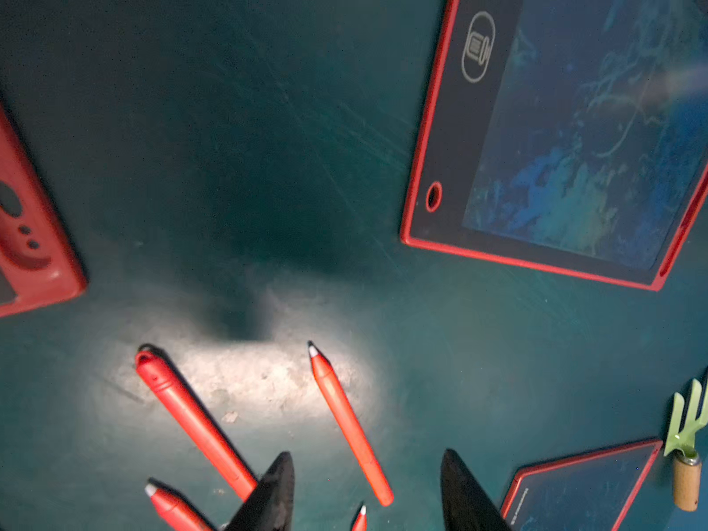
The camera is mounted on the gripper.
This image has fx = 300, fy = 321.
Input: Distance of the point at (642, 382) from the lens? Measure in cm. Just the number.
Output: 24.0
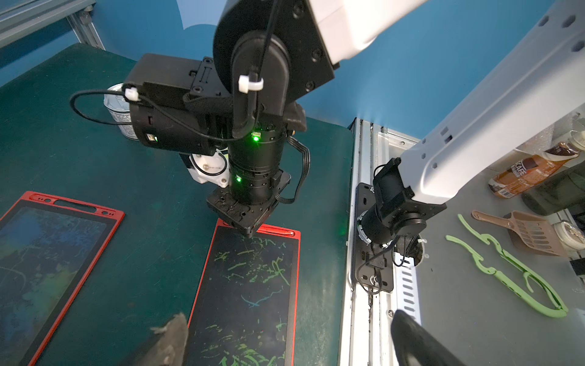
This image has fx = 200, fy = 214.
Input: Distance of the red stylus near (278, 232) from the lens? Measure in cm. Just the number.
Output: 35.1
